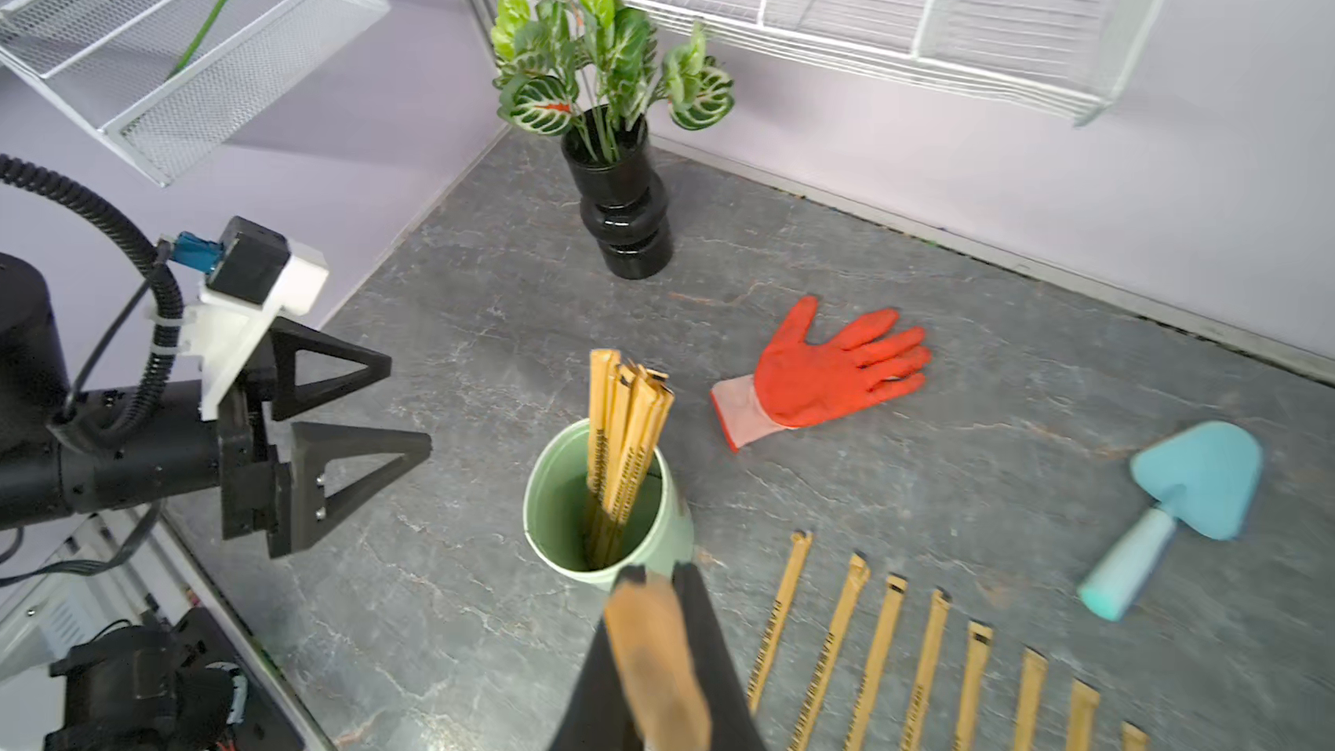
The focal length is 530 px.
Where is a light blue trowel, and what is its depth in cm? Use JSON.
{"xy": [1198, 472], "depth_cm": 43.9}
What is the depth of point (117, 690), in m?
0.387
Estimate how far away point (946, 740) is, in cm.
39.3
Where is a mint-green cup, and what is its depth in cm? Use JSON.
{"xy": [660, 526], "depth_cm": 36.7}
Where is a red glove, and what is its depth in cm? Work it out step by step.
Pixel: (806, 386)
Opposite edges: (711, 395), (884, 335)
Size in the image = √((884 - 711)² + (395 - 335)²) = 183 px
Real size ≈ 19.4 cm
Distance = focal length × real size / size in the image = 530 × 19.4 / 183 = 56.2 cm
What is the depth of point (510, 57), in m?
0.474
